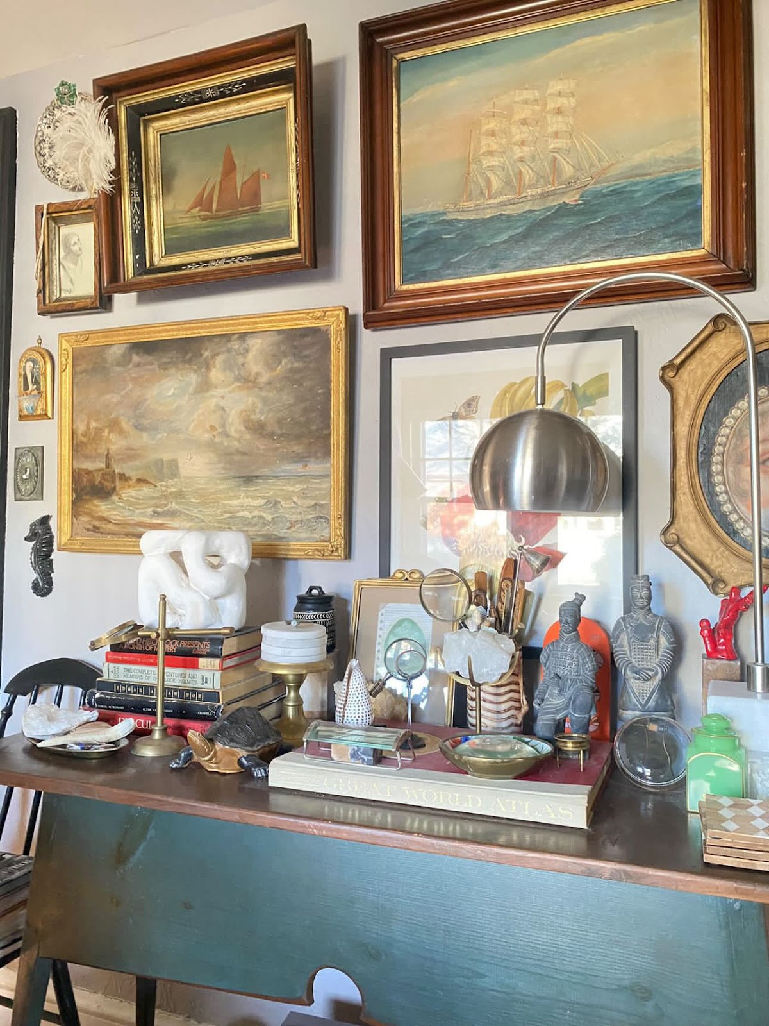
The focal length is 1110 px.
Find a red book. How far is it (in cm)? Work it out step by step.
Pixel: (184, 659)
Edges: (105, 659), (261, 655)
Size in the image = sqrt((261 - 105)^2 + (659 - 655)^2) = 156 px
True size ≈ 24.4 cm
Distance = focal length * true size / size in the image = 1110 * 24.4 / 156 = 173.6 cm
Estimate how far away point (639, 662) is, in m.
1.62
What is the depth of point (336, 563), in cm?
191.2
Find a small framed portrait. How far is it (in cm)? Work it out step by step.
Pixel: (69, 258)
Edges: (66, 202), (71, 312)
Size in the image = sqrt((71 - 66)^2 + (312 - 202)^2) = 110 px
True size ≈ 21.4 cm
Distance = focal length * true size / size in the image = 1110 * 21.4 / 110 = 215.9 cm
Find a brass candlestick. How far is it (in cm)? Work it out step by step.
Pixel: (160, 636)
Edges: (158, 755), (160, 597)
Size in the image = sqrt((160 - 158)^2 + (755 - 597)^2) = 158 px
True size ≈ 23.8 cm
Distance = focal length * true size / size in the image = 1110 * 23.8 / 158 = 167.2 cm
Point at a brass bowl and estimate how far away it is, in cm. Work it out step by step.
Pixel: (496, 754)
Edges: (443, 753), (552, 754)
Size in the image = sqrt((552 - 443)^2 + (754 - 753)^2) = 109 px
True size ≈ 14.8 cm
Distance = focal length * true size / size in the image = 1110 * 14.8 / 109 = 150.7 cm
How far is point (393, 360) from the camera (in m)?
1.87
